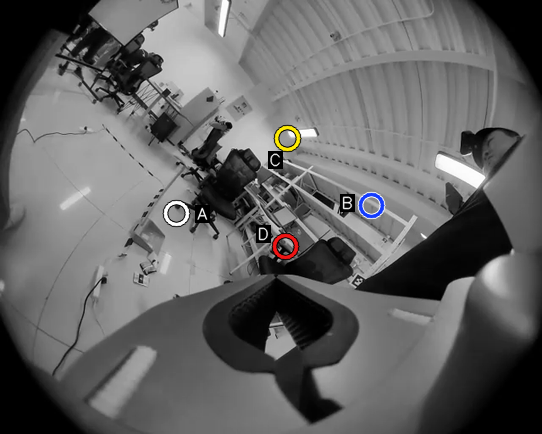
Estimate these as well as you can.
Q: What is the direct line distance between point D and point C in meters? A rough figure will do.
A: ~4.0 metres
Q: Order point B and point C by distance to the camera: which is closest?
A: point B
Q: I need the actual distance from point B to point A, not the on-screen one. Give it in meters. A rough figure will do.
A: ~2.5 metres
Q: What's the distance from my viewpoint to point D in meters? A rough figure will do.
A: ~1.3 metres
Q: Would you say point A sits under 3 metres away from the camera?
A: yes
